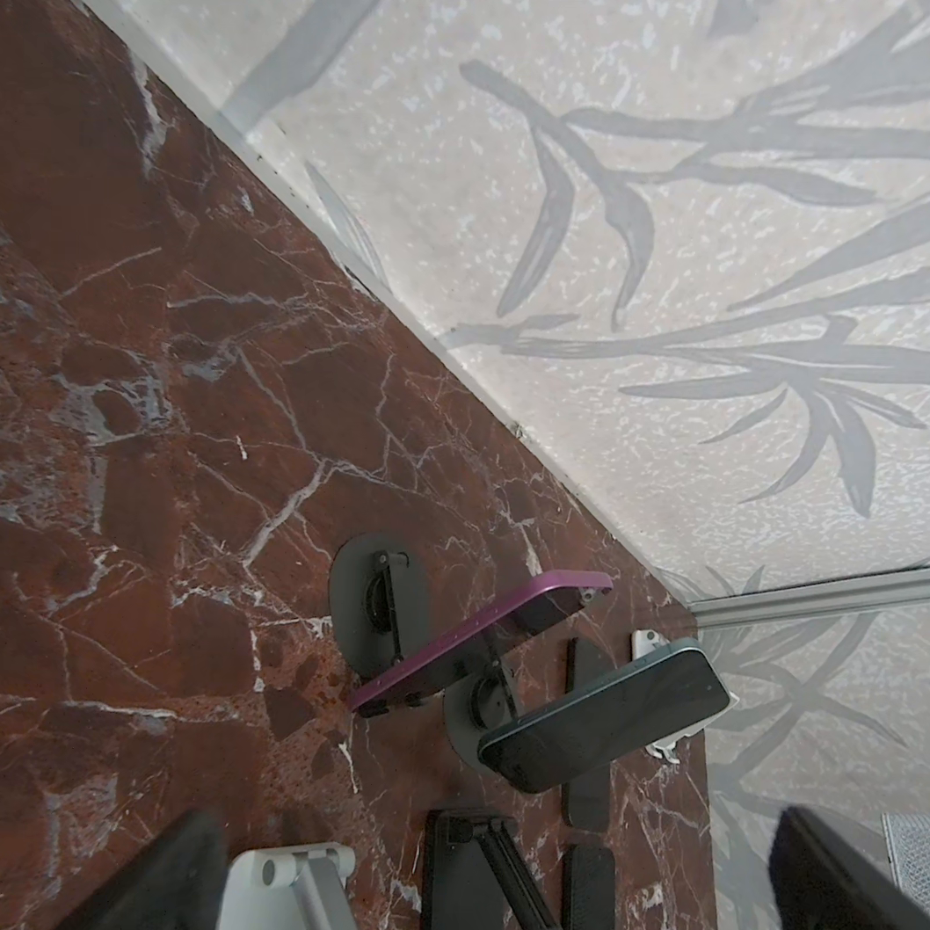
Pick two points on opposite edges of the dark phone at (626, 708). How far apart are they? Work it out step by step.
Actual size ≈ 14.6 cm
Edge pixels: (493, 769), (713, 669)
Apparent size = √((713 − 493)² + (769 − 669)²) = 242 px
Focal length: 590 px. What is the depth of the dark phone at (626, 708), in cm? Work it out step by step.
Depth = focal length × actual size ÷ apparent size = 590 × 14.6 ÷ 242 = 35.6 cm
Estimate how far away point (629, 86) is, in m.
0.339
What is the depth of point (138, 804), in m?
0.236
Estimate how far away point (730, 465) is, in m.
0.624
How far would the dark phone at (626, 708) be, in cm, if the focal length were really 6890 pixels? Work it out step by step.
Depth = focal length × actual size ÷ apparent size = 6890 × 14.6 ÷ 242 = 415.7 cm
